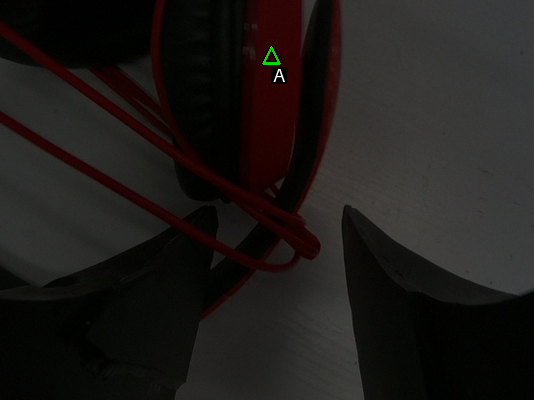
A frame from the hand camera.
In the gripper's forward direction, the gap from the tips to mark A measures 9 millimetres.
